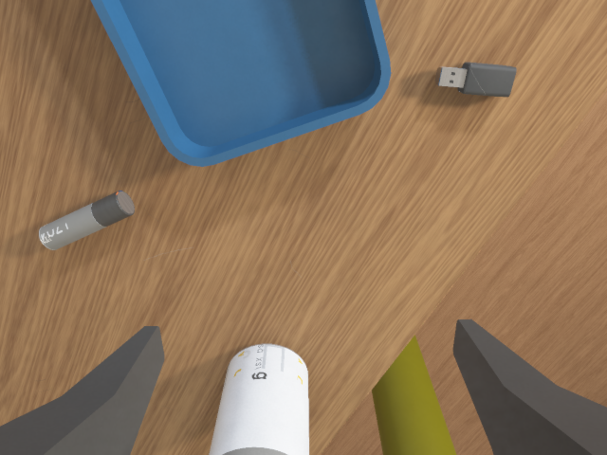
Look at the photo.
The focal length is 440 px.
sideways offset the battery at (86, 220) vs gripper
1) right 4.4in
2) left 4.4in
2
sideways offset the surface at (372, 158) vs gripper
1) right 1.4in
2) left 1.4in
1
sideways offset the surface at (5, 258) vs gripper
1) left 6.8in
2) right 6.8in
1
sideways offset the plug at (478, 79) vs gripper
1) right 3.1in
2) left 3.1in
1
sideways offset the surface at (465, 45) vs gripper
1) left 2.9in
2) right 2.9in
2
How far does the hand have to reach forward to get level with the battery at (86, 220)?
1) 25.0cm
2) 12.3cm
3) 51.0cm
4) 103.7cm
2
